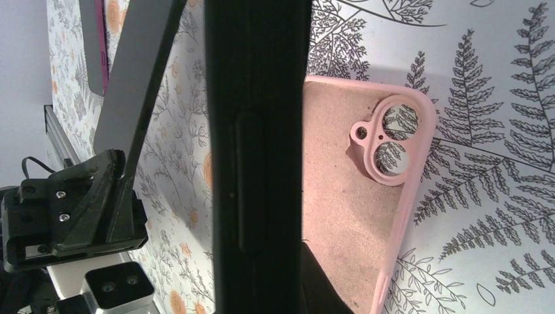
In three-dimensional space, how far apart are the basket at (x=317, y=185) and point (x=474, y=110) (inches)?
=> Not in view.
